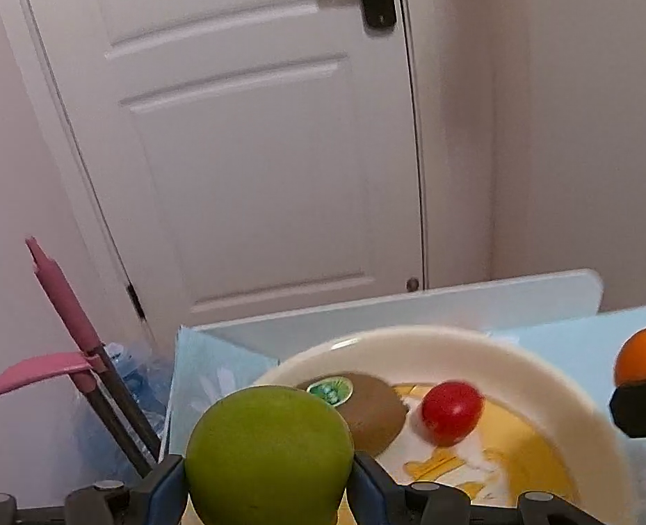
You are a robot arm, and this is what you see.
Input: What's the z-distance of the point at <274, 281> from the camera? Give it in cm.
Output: around 133.7 cm
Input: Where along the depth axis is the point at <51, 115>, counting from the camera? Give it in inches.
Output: around 40.3 in
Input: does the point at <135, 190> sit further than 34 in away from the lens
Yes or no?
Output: yes
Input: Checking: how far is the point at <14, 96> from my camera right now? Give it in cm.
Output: around 92.4 cm
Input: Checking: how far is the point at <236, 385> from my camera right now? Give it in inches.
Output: around 11.0 in
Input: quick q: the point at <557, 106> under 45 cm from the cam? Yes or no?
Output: no
